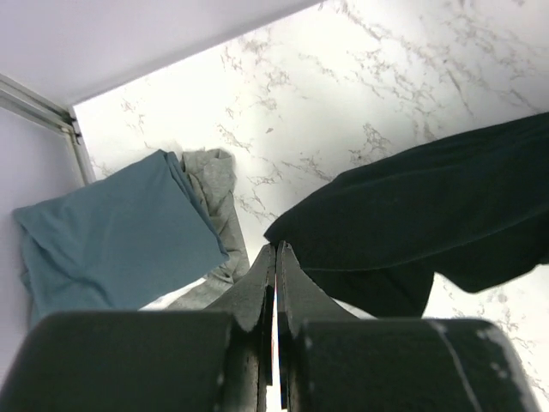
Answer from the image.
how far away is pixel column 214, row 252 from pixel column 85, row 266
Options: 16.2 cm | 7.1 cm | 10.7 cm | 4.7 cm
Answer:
16.2 cm
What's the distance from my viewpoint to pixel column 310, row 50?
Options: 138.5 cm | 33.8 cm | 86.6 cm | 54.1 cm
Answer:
54.1 cm
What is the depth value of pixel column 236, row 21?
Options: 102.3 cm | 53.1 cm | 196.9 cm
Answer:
53.1 cm
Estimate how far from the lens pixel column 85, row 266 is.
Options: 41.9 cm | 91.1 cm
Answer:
41.9 cm
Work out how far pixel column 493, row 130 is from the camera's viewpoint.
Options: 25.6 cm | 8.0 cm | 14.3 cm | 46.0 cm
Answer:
46.0 cm
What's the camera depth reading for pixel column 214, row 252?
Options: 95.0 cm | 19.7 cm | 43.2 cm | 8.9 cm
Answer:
43.2 cm
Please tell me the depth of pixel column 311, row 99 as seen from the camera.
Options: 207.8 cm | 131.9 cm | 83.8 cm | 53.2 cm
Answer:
53.2 cm
